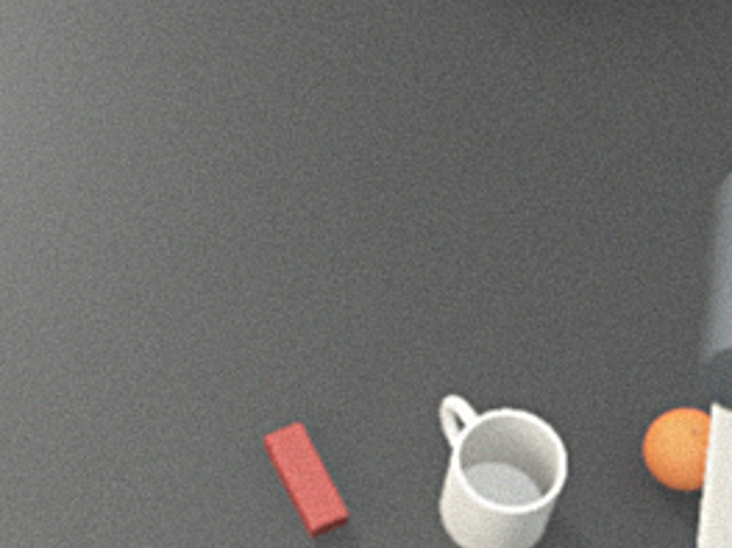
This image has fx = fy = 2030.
- If you stretched a string from the surface at (385, 123) straight to the surface at (293, 429), how long would it be?
- 0.31 m
- Can you tell how far the surface at (293, 429) is from the camera?
- 1.57 m
- What's the distance to the surface at (488, 488) from the camera position?
- 1.57 m
- Tell me the distance from the viewpoint to the surface at (385, 123).
- 1.73 m
- which one closer to camera, the surface at (507, 529) or the surface at (260, 31)?
- the surface at (507, 529)
- what is distance of the surface at (524, 485) to the camera
- 1.57 m
